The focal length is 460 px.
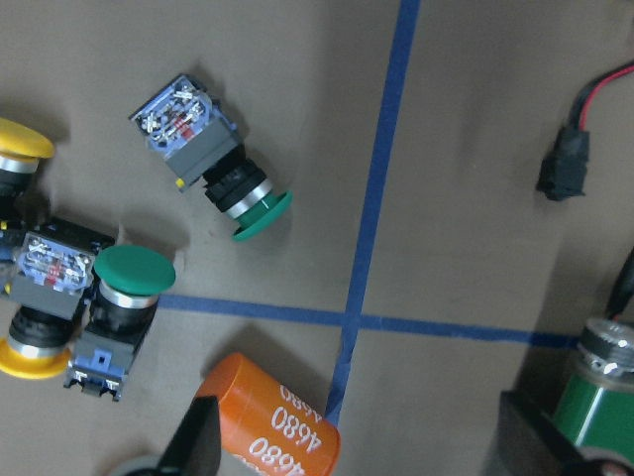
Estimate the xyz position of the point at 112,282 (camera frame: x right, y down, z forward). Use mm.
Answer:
(-100, 20, 222)

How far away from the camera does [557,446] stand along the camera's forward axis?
112 mm

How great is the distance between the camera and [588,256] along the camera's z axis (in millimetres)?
280

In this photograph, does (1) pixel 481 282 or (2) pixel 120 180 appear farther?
(1) pixel 481 282

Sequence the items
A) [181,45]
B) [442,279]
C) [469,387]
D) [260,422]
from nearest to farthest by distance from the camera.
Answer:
[181,45] → [260,422] → [442,279] → [469,387]

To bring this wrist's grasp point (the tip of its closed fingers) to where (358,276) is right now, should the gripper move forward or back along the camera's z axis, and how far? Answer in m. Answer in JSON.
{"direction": "forward", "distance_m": 0.112}

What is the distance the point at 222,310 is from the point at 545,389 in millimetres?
217

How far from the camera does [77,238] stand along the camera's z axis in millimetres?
238

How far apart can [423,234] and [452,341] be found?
7.5 centimetres

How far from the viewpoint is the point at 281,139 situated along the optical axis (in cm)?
24.5

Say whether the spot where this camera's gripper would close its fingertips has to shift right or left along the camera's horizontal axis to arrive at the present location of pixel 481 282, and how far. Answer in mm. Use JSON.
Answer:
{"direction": "right", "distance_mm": 86}

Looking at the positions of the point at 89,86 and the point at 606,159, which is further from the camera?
the point at 606,159

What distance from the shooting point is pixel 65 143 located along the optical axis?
9.32 inches

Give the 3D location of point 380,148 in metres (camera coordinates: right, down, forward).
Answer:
(0.033, -0.050, 0.250)

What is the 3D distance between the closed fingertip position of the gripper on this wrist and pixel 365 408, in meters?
0.15

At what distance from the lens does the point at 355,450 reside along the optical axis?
312 mm

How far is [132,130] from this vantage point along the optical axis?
0.24 metres

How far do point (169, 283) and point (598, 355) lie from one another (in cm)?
21.6

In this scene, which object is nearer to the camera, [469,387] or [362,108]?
[362,108]

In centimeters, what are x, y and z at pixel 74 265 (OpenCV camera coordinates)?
(-12.3, 1.3, 23.1)

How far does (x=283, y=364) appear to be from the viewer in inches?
11.32

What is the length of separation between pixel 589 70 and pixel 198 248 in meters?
0.23

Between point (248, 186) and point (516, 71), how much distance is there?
0.15m

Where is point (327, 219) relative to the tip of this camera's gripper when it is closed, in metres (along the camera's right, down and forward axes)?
(-0.008, -0.069, 0.100)

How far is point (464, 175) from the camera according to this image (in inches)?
10.17

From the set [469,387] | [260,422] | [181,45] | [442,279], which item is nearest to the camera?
[181,45]

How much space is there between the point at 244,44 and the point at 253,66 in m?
0.01
